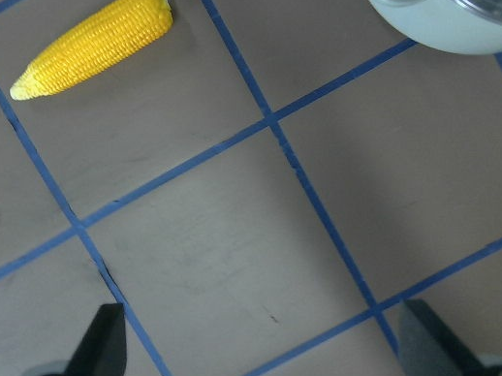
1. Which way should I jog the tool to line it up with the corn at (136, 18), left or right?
left
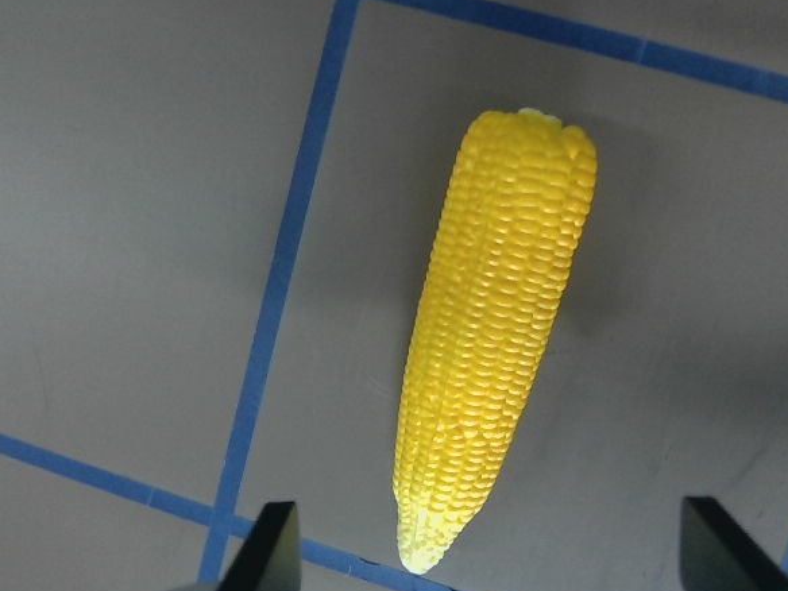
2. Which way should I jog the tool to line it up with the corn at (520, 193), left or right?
right
